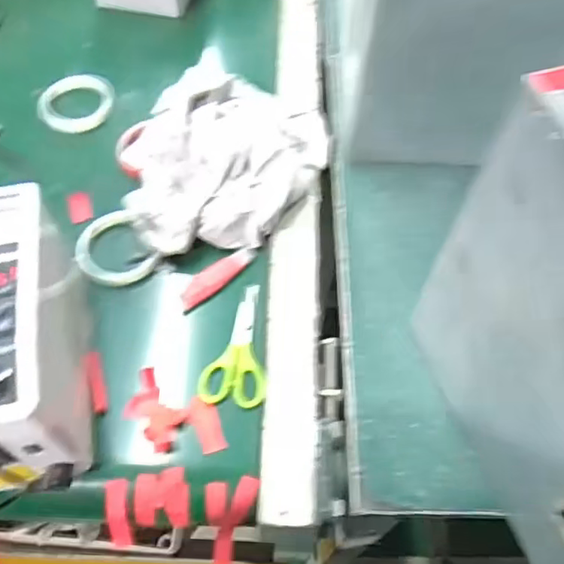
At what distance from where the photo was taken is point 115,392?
0.556 m

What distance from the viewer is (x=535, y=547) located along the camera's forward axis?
0.474 m

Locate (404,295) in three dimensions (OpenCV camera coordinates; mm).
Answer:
(129, 15, 625)

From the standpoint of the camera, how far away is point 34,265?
467mm

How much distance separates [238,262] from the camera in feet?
2.081

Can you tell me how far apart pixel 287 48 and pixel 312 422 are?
1.737 ft

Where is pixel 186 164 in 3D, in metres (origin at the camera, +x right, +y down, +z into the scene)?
(-0.103, -0.127, 0.642)

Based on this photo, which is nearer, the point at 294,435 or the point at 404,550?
the point at 294,435

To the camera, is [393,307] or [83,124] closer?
[393,307]

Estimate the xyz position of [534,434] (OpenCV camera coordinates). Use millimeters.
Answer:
(184, 111, 435)

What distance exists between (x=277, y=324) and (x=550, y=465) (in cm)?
27.4

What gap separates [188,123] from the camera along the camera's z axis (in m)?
0.640

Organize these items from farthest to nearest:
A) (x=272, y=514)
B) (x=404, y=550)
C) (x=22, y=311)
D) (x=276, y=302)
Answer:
(x=404, y=550) → (x=276, y=302) → (x=272, y=514) → (x=22, y=311)

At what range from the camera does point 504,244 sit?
0.401 m

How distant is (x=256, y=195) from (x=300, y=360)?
0.610 ft

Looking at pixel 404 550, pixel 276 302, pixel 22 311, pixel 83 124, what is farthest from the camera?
pixel 404 550

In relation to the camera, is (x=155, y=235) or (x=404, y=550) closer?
(x=155, y=235)

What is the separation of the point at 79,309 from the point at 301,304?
0.223 metres

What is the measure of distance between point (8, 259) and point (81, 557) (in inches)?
19.62

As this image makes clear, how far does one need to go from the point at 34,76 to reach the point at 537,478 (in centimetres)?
75.9

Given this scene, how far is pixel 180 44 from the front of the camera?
0.871 meters

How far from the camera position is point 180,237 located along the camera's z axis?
0.618m

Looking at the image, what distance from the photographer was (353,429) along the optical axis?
0.552 metres
